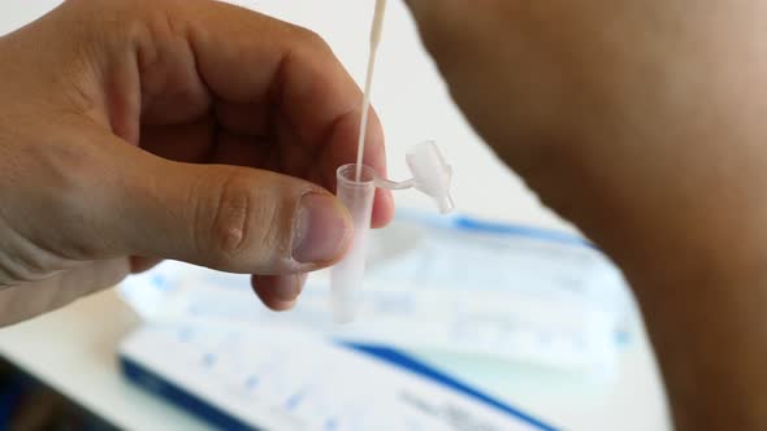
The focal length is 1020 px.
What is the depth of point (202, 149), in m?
0.385
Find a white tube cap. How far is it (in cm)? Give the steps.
Position in the image: (432, 174)
Endpoints: (417, 144), (449, 212)
Size in pixels = sqrt((449 - 417)**2 + (212 - 144)**2) = 75 px
Real size ~ 2.0 cm
Distance from the camera = focal length * real size / size in pixels = 1020 * 2.0 / 75 = 27.2 cm
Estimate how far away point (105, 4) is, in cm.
32.5
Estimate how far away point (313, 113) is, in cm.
34.8
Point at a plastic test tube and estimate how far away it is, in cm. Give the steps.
Position in the image: (359, 246)
Endpoints: (343, 322), (363, 166)
Size in pixels = sqrt((363 - 343)**2 + (322 - 166)**2) = 157 px
Real size ~ 4.8 cm
Distance from the camera = focal length * real size / size in pixels = 1020 * 4.8 / 157 = 31.2 cm
